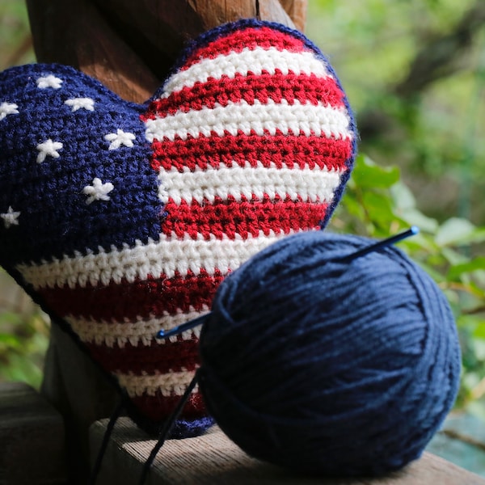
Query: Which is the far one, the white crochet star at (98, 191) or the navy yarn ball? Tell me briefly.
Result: The white crochet star.
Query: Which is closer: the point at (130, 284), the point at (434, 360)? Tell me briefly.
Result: The point at (434, 360).
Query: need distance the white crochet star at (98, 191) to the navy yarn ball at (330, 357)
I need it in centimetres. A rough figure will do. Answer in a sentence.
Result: My estimate is 18 centimeters.
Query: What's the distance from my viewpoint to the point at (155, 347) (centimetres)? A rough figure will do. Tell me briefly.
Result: Roughly 54 centimeters.
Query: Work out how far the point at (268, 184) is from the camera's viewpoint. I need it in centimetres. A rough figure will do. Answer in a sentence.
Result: I'd say 55 centimeters.
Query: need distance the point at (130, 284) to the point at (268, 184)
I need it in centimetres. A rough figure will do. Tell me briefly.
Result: Around 9 centimeters.
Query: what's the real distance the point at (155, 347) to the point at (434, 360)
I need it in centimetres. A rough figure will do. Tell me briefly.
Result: 17 centimeters
